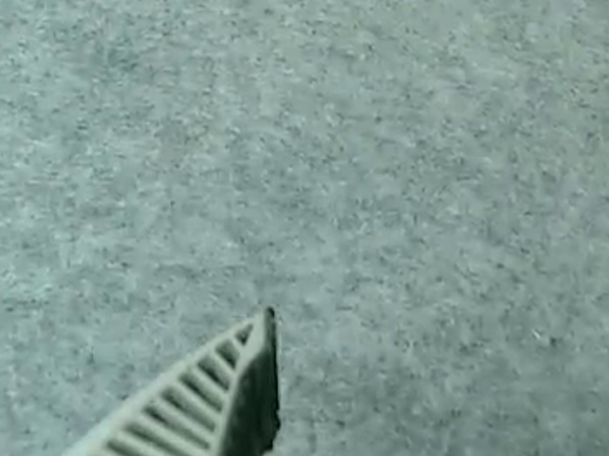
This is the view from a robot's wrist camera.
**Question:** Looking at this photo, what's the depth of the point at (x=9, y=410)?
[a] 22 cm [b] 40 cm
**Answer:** a

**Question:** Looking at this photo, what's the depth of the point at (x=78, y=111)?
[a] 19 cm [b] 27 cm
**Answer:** b

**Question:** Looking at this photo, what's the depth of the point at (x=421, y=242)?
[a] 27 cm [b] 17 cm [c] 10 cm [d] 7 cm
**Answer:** a

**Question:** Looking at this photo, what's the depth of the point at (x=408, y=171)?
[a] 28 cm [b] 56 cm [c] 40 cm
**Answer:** a

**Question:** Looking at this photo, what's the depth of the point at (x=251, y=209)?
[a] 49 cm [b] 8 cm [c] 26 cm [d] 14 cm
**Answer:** c

